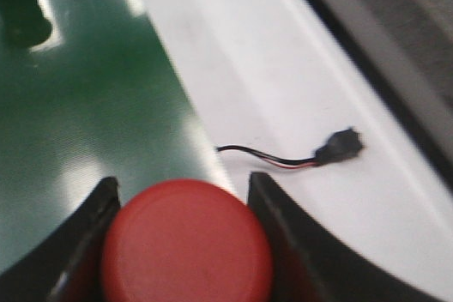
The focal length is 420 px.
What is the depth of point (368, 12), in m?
0.351
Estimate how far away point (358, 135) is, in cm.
32.3
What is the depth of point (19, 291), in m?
0.065
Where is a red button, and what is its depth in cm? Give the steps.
Position in the image: (186, 245)
Edges: (105, 243), (267, 243)
Apparent size = 267 - 105 = 162 px
Physical size ≈ 3.3 cm
Distance from the camera = focal length × physical size / apparent size = 420 × 3.3 / 162 = 8.6 cm
